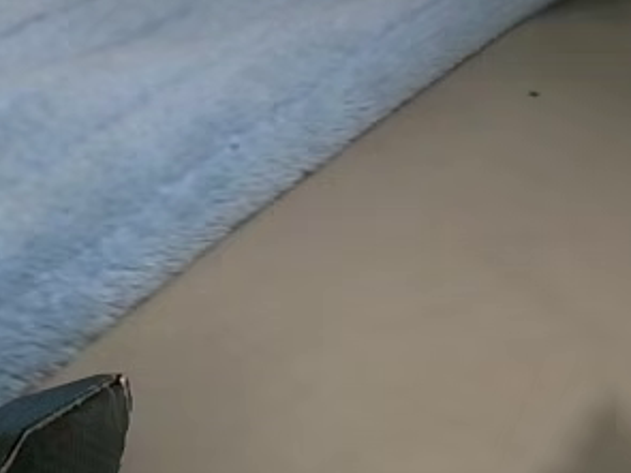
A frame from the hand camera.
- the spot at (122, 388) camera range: 100mm
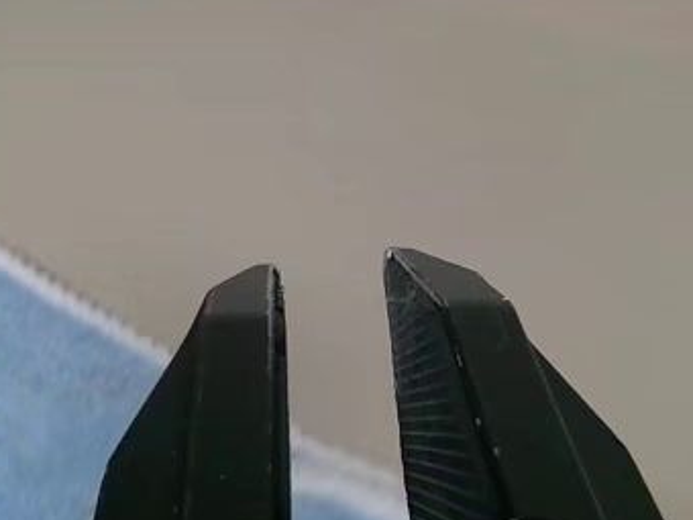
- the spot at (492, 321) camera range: 77mm
